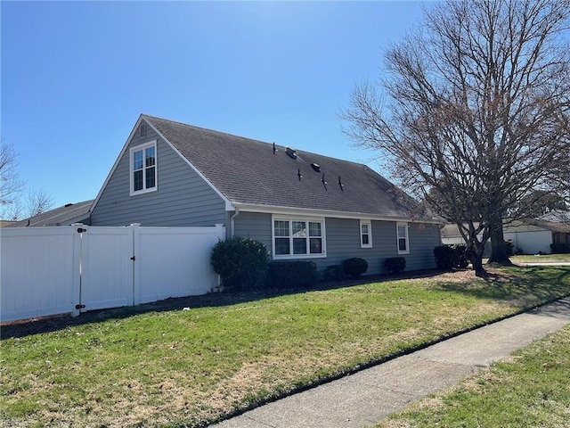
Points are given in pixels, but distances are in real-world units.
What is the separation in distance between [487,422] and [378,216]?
15405 millimetres

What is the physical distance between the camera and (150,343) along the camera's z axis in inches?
253

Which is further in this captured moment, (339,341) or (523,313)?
(523,313)

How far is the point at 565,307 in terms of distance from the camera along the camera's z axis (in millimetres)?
10383

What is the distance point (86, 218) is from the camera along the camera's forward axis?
63.4ft

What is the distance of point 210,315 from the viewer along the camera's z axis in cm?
854

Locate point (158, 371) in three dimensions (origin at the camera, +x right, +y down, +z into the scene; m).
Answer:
(-1.54, 1.91, 5.25)

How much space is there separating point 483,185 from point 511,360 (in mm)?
11651

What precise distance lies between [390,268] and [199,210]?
9.75m

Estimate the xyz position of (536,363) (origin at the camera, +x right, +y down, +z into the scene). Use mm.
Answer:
(3260, 1933, 5598)

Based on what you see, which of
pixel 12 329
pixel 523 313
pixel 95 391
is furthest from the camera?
pixel 523 313

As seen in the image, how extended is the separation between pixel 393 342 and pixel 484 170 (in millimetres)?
11506

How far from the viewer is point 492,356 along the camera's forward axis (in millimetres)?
6070

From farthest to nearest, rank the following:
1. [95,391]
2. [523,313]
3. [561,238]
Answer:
1. [561,238]
2. [523,313]
3. [95,391]

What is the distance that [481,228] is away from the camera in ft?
55.1

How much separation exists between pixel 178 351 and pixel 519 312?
24.6ft

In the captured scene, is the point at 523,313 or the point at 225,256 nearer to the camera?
the point at 523,313

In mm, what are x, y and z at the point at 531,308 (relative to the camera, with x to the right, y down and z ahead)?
(5732, 2187, 10055)

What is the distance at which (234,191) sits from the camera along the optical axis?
13844mm

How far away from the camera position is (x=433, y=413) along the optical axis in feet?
13.5

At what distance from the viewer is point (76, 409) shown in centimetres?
423

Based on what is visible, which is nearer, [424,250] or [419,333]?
[419,333]

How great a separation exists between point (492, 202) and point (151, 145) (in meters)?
12.9
